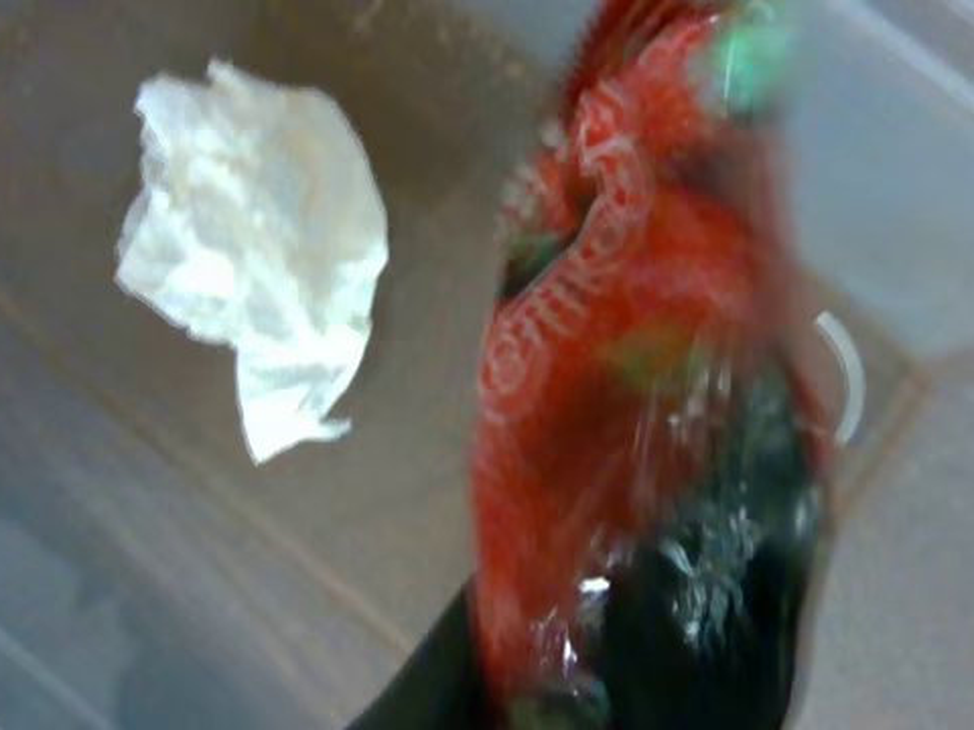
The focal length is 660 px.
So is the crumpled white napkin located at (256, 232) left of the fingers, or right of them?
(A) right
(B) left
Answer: (B) left
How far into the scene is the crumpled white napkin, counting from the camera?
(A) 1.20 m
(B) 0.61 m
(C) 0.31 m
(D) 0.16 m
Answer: (D) 0.16 m
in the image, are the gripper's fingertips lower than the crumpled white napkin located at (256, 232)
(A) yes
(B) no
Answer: (A) yes
